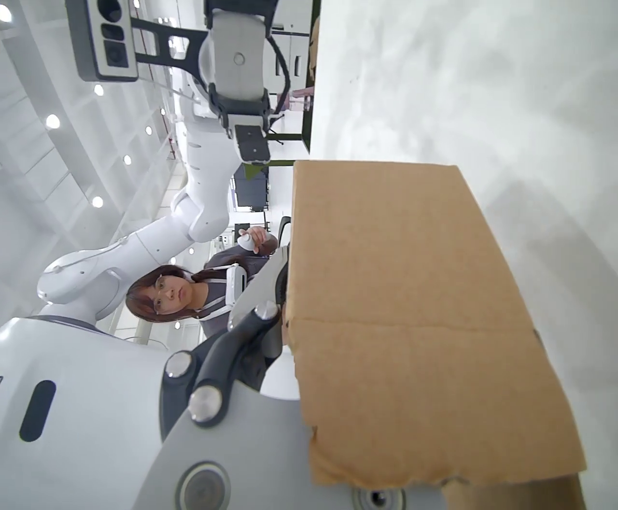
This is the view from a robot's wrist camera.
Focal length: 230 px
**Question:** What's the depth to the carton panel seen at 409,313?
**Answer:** Approximately 6.6 centimetres.

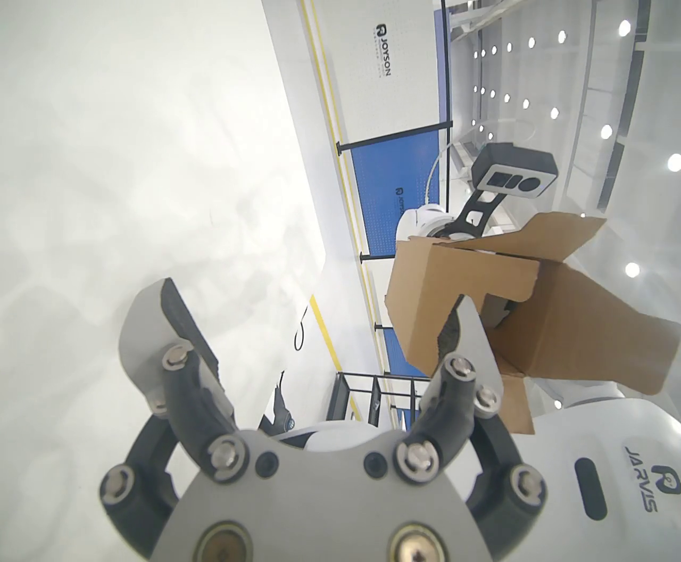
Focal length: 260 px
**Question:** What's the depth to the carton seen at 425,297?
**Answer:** Approximately 16.3 centimetres.

